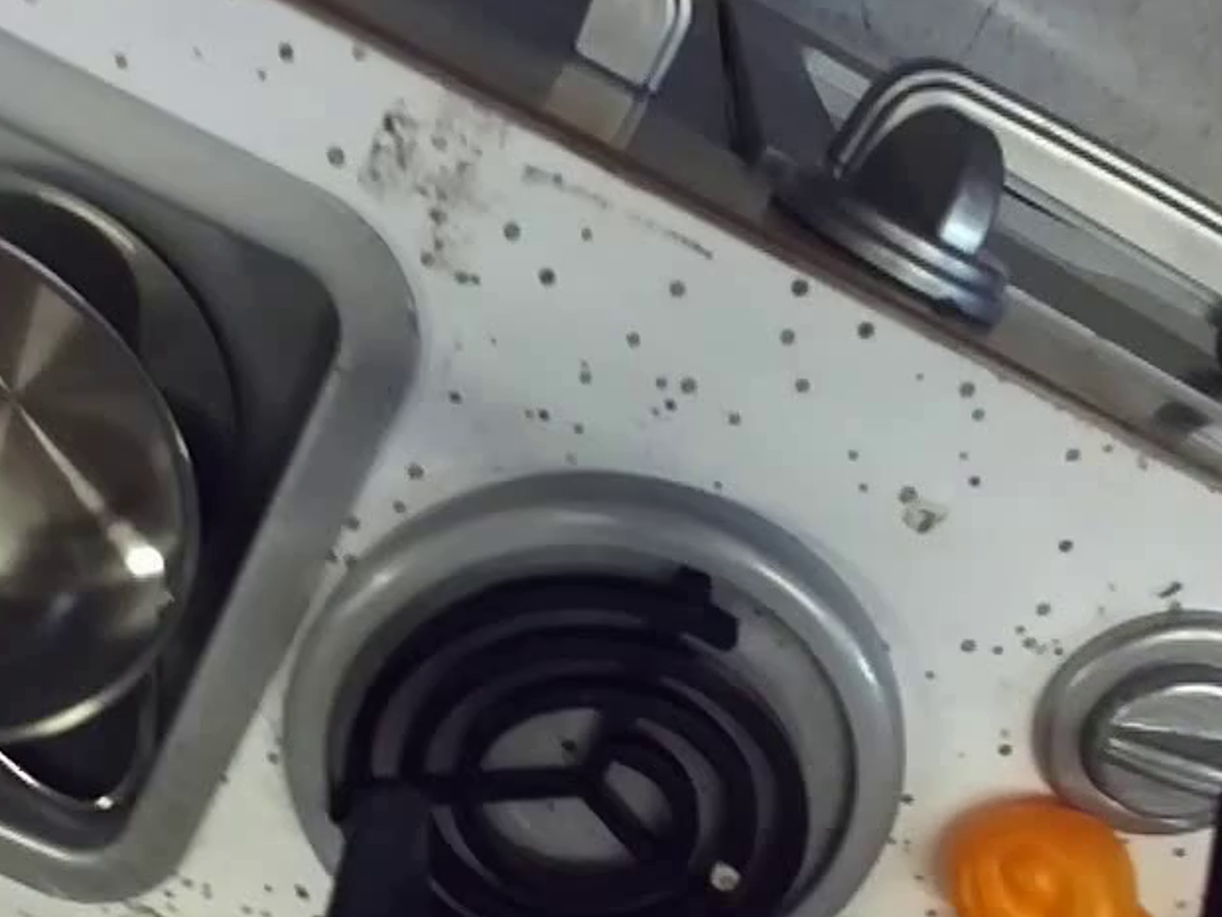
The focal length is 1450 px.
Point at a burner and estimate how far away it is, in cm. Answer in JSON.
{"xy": [582, 736], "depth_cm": 31.6}
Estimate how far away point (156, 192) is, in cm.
26.5
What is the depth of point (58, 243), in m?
0.293
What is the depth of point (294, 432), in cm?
29.8
